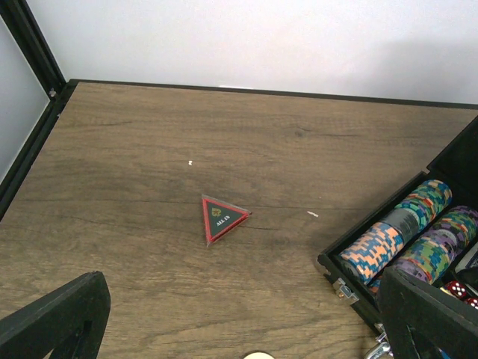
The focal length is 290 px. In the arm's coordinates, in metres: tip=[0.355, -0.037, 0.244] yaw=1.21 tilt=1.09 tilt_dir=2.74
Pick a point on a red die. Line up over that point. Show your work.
Red die: pixel (455, 288)
Where the gripper would land: below the picture
Gap right in the picture ≈ 0.246 m
Gap up in the picture ≈ 0.067 m
Picture right, in the arm's axes = (cos(yaw), sin(yaw)) = (cos(1.21), sin(1.21)) = (0.353, 0.936)
Picture up, in the arm's axes = (-sin(yaw), cos(yaw)) = (-0.936, 0.353)
Move = gap right * picture right + gap up * picture up = 0.246 * (0.353, 0.936) + 0.067 * (-0.936, 0.353) = (0.024, 0.254) m
New position = tip + move = (0.355, -0.037) + (0.024, 0.254) = (0.379, 0.217) m
Distance to move = sqrt(0.024^2 + 0.254^2) = 0.255 m
Lined up already (within 0.02 m)? 0.255 >= 0.02, so no
